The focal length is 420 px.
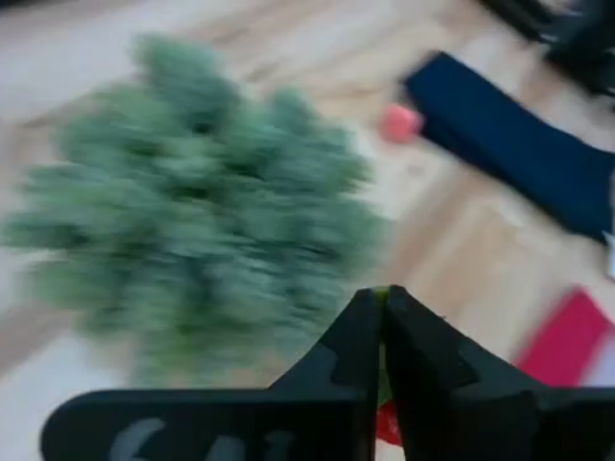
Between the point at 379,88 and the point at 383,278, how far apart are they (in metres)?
0.196

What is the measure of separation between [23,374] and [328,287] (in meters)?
0.164

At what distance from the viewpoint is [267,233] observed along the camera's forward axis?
165 millimetres

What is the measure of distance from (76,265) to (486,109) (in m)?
0.385

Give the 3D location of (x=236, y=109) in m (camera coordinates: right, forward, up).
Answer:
(-0.029, 0.172, 0.049)

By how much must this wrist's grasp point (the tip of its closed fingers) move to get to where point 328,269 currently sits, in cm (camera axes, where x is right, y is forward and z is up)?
(-1.0, 6.5, 0.4)

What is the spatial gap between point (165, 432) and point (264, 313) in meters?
0.131

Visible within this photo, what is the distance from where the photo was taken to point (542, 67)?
19.69 inches

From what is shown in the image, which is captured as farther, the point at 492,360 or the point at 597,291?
the point at 597,291

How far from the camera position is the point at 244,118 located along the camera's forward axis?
169 millimetres

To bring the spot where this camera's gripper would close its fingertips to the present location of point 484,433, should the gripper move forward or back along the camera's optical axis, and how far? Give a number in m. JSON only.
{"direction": "back", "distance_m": 0.063}

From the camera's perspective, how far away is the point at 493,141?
38.4cm

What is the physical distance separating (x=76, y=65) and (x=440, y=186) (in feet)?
0.973

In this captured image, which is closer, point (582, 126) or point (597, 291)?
point (597, 291)

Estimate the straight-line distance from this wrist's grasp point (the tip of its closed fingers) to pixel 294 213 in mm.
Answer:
69

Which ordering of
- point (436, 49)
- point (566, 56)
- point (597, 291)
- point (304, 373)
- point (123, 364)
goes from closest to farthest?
point (304, 373) < point (123, 364) < point (597, 291) < point (436, 49) < point (566, 56)

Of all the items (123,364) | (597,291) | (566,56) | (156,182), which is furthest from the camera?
(566,56)

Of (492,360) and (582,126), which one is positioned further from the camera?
(582,126)

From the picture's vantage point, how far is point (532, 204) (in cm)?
37.3

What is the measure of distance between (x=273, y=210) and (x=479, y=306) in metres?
0.211

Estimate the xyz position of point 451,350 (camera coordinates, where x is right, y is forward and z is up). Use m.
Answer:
(0.025, 0.069, -0.020)

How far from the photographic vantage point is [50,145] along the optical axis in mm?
279

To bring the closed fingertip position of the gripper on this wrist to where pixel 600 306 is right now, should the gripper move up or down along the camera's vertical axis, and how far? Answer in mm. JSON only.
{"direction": "down", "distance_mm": 45}

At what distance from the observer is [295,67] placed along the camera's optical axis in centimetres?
37.5

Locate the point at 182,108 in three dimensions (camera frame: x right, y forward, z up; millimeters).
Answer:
(-50, 171, 49)

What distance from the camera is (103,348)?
0.757 feet

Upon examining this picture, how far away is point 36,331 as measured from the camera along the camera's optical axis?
0.746 feet
